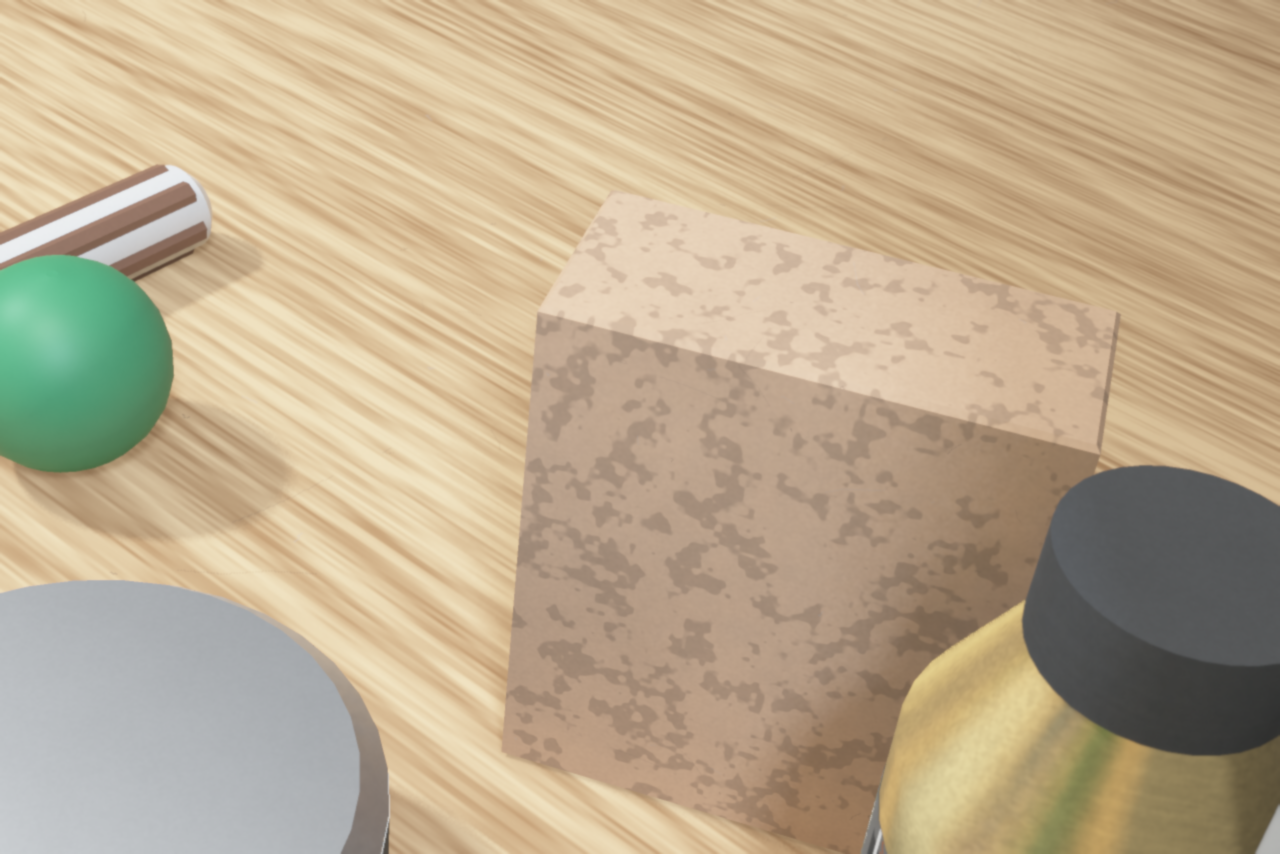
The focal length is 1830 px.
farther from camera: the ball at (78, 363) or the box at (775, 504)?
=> The ball
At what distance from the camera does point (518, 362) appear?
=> Approx. 38.4 centimeters
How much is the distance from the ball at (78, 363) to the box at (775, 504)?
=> Approx. 13.5 centimeters
